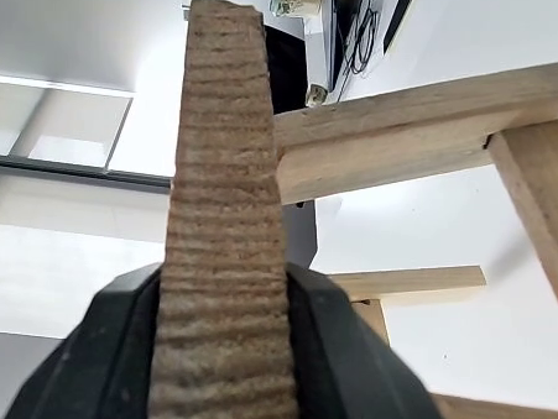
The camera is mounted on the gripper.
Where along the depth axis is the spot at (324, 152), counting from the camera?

12.3 cm

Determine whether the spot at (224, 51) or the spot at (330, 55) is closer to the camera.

the spot at (224, 51)

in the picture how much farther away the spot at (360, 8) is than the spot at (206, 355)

75.2 cm

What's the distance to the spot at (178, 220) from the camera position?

8.1 cm

